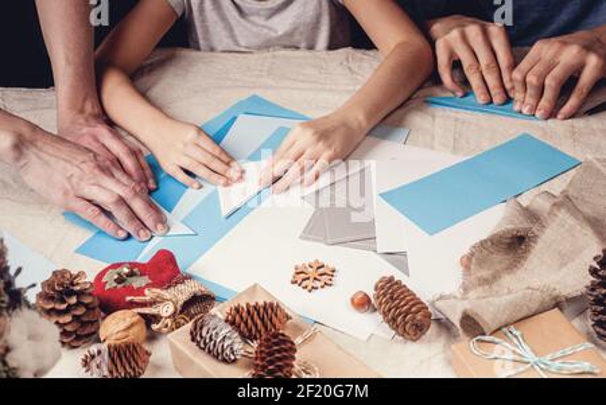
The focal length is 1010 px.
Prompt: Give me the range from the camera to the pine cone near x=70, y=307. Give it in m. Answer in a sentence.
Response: The pine cone near x=70, y=307 lies at roughly 0.914 meters from the camera.

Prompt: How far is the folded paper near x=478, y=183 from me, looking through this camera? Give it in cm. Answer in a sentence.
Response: From where the picture was taken, the folded paper near x=478, y=183 is about 112.2 centimeters away.

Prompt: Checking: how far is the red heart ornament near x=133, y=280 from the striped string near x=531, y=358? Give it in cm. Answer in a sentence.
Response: distance from the red heart ornament near x=133, y=280 to the striped string near x=531, y=358 is roughly 37.7 centimeters

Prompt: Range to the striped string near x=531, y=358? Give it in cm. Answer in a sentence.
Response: The striped string near x=531, y=358 appears at a camera distance of 87.7 centimeters.

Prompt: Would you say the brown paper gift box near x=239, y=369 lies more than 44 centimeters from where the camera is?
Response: yes

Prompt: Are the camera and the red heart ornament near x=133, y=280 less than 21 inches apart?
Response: no

